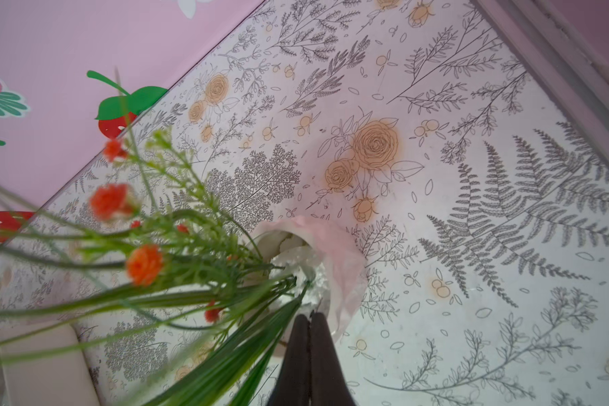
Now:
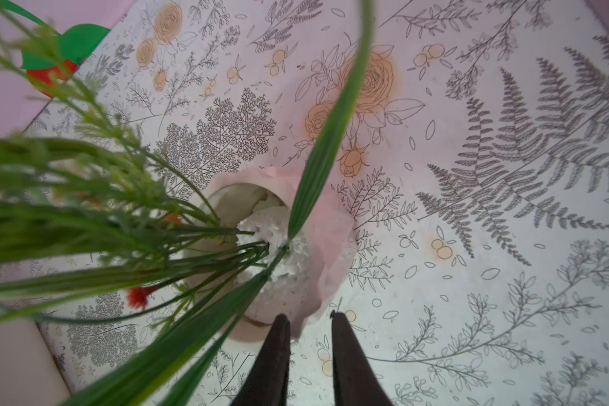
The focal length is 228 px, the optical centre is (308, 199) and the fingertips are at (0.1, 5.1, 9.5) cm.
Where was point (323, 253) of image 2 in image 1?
[339, 287]
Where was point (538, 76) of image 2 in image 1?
[515, 149]
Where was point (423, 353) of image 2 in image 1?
[426, 383]
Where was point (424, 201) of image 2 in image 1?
[424, 246]
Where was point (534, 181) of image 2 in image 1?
[517, 234]
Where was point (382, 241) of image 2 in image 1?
[389, 278]
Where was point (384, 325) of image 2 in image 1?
[391, 355]
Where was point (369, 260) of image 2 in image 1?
[378, 295]
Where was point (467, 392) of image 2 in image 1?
out of view
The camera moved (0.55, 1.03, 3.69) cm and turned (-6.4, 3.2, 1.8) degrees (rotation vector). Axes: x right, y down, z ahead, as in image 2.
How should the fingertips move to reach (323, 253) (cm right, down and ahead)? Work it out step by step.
Match in image 1: (339, 287)
Lens distortion: small
With the camera's turn undone = (339, 287) rotated by (6.4, -3.2, -1.8) degrees = (327, 258)
Parallax in y = 258 - 253 = 5 px, too small to triangulate
Depth ~ 11.4 cm
Right of the camera ~ 0.7 cm
Down from the camera ~ 2.5 cm
Offset = (right, down, depth) - fingertips = (0.7, 2.5, 11.4) - (0.1, 5.1, 9.5) = (0.6, -2.6, 1.9) cm
Would closing now pinch that exact spot? no
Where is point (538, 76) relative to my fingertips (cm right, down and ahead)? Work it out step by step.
Match in image 1: (515, 149)
Lens distortion: small, but non-square pixels can throw off triangulation
Depth ~ 13.4 cm
Right of the camera ~ 13.5 cm
Down from the camera ~ -6.8 cm
Offset = (right, down, depth) - fingertips = (13.5, -6.8, 13.4) - (0.1, 5.1, 9.5) = (13.4, -11.9, 3.9) cm
Would closing now pinch that exact spot? no
